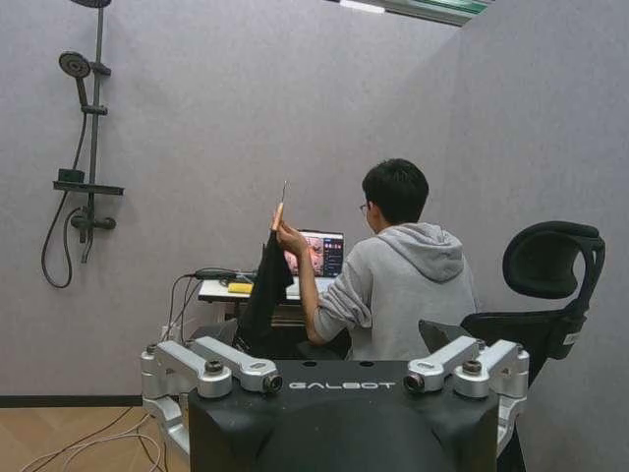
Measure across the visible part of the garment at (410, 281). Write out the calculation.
Actual size: about 40.2 cm
Opposite edges: (350, 337), (457, 240)
Size in pixels = sqrt((457 - 350)^2 + (337 - 240)^2) = 144 px
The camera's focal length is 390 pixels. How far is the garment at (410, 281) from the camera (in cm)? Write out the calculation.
Distance = focal length * actual size / size in pixels = 390 * 40.2 / 144 = 108.9 cm
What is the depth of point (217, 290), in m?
1.564
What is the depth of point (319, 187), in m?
2.053
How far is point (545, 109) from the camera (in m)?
1.491
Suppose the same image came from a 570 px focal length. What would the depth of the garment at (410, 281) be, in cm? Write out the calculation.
Distance = focal length * actual size / size in pixels = 570 * 40.2 / 144 = 159.1 cm
